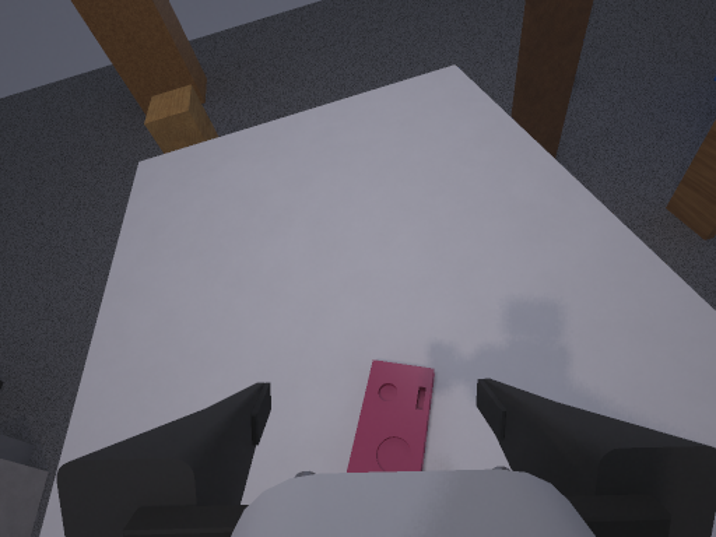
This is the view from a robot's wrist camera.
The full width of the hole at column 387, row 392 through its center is 2.0 cm.
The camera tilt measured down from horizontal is 49 deg.
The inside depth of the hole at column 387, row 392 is 0.6 cm.
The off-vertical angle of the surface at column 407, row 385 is 90 deg.
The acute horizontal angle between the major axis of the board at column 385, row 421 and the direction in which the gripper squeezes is 75 deg.
